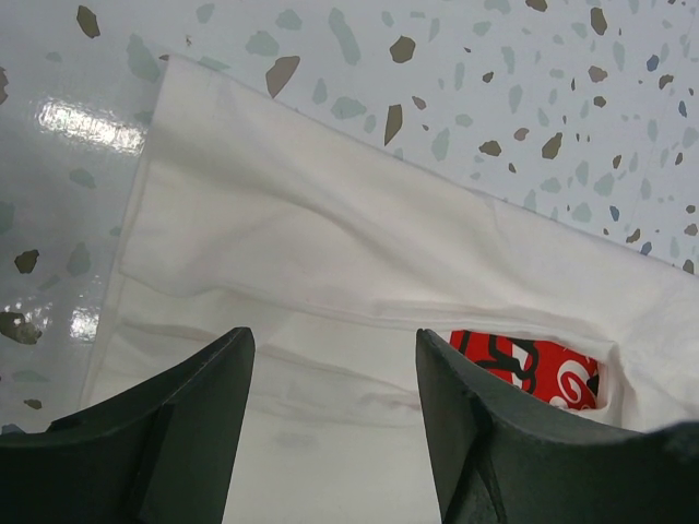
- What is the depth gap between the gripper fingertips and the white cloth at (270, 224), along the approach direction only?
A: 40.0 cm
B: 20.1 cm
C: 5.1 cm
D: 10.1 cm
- D
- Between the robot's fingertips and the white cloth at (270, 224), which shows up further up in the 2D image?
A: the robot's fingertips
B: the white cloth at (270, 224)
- B
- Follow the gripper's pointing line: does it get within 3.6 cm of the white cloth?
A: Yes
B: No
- B
